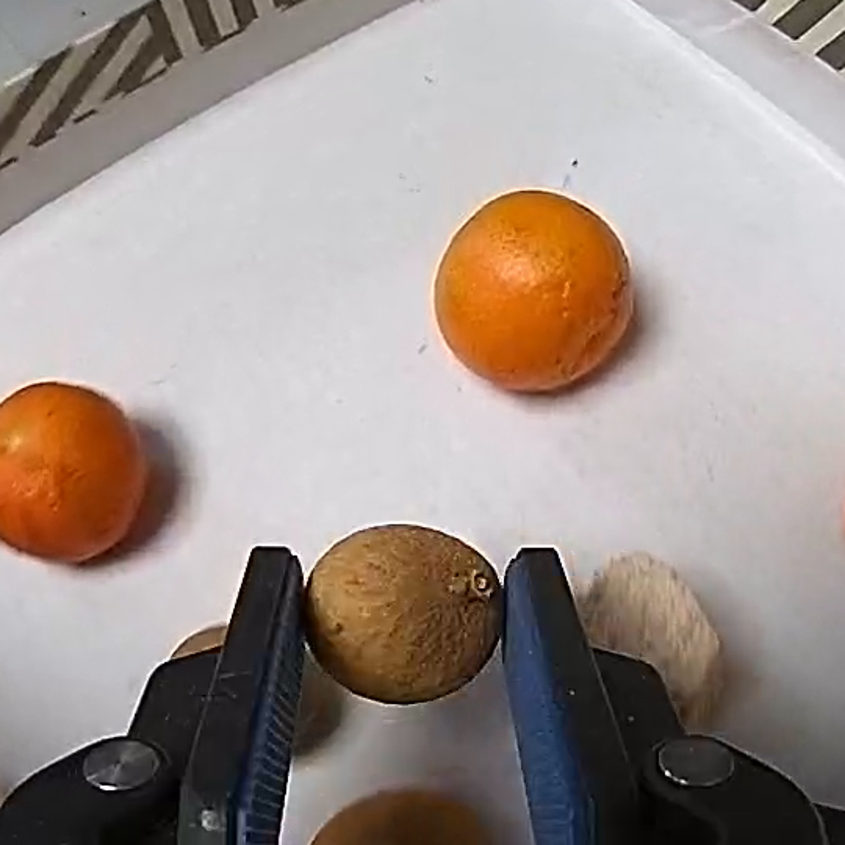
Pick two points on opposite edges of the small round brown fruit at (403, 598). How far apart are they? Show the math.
Actual size ≈ 2.3 cm
Opposite edges: (403, 523), (403, 704)
Apparent size = 704 - 523 = 181 px
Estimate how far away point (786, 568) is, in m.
0.145
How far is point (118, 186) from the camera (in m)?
0.221
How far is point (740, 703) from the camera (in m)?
0.134
